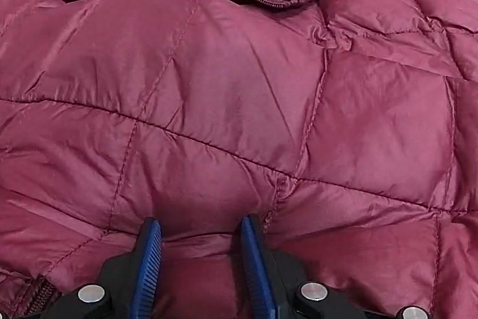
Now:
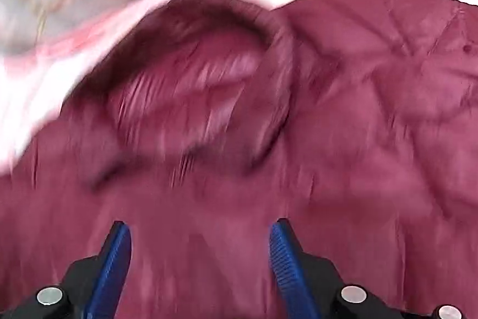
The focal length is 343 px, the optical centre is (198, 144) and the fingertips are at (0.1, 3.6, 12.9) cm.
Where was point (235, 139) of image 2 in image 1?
out of view
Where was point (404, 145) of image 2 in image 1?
[442, 37]
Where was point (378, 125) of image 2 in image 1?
[419, 18]
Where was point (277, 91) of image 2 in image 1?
out of view
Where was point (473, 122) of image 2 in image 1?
out of view
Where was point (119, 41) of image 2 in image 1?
out of view
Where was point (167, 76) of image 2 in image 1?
out of view
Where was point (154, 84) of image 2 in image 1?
out of view
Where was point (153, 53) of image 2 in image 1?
out of view
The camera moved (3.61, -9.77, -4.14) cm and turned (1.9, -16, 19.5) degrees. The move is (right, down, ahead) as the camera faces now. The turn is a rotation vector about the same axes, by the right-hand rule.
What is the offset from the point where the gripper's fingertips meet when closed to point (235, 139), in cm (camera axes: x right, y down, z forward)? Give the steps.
In image 1: out of view, so can't triangulate
Depth: about 20.9 cm
Right of the camera = (x - centre x) * depth / focal length = (235 - 198) * 20.9 / 343 = 2.3 cm
Down from the camera = (y - centre y) * depth / focal length = (139 - 144) * 20.9 / 343 = -0.3 cm
From the fingertips = (right, down, depth) - fingertips = (2.3, -0.3, 20.9) - (0.1, 3.6, 12.9) = (2.2, -3.9, 8.0) cm
Between the fingers? no
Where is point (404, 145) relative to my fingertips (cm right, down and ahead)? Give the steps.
In image 1: (442, 37)
Lens distortion: too large to triangulate
Depth: about 14.6 cm
Right of the camera: about 10.1 cm
Down from the camera: about 0.0 cm
From the fingertips = (right, down, depth) - fingertips = (10.1, 0.0, 14.6) - (0.1, 3.6, 12.9) = (10.0, -3.6, 1.7) cm
Between the fingers? no
